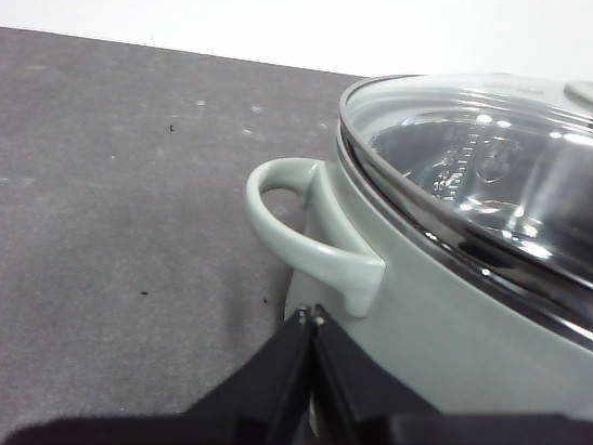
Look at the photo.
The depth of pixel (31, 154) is 414 mm.
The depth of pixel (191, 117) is 535 mm.
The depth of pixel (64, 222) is 346 mm.
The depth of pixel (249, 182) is 185 mm.
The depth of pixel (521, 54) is 823 mm.
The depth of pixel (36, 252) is 315 mm.
